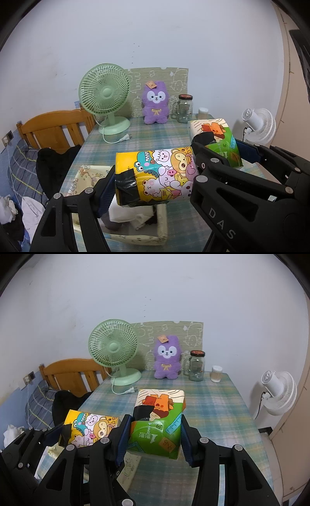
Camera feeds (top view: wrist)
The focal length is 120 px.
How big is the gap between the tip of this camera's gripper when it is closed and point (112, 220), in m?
0.162

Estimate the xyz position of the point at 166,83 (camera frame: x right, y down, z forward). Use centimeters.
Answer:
(5.8, -28.4, 60.7)

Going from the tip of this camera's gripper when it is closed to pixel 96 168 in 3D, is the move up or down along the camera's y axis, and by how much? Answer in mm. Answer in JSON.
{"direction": "down", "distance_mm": 41}

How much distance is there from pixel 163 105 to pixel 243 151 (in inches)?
19.72

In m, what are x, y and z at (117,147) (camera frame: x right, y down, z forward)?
(-0.156, 0.048, 0.455)

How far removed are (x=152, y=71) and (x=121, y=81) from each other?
21.9 cm

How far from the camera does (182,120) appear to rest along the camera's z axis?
0.606 metres

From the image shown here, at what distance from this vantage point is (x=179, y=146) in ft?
1.485

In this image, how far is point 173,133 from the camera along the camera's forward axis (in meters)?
0.531

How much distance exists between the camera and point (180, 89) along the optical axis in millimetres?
630

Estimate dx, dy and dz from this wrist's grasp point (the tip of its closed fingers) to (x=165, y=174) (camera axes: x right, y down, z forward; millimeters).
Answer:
(8, -2, -32)

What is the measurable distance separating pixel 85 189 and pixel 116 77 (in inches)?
17.06

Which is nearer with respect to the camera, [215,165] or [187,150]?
[215,165]

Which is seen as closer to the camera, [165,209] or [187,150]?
[187,150]

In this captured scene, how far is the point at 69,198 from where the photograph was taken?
0.060 m

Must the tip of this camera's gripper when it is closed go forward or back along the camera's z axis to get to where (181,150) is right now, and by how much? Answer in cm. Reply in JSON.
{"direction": "back", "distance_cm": 1.8}

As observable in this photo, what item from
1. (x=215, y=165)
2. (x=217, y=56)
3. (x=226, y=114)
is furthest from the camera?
(x=226, y=114)

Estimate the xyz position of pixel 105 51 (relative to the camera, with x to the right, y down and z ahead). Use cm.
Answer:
(-26.8, -43.9, 46.3)

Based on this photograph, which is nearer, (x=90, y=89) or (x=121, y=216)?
(x=121, y=216)

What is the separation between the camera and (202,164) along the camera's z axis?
0.092 m

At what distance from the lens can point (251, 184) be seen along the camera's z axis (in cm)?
4.8

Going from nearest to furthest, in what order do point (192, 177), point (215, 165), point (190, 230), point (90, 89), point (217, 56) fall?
point (215, 165) → point (192, 177) → point (190, 230) → point (90, 89) → point (217, 56)

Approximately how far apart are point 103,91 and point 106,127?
0.216 meters

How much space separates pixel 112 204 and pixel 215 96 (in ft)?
2.503

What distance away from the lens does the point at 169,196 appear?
92 mm

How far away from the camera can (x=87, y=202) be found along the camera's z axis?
0.058m

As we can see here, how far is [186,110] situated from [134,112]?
29.6 cm
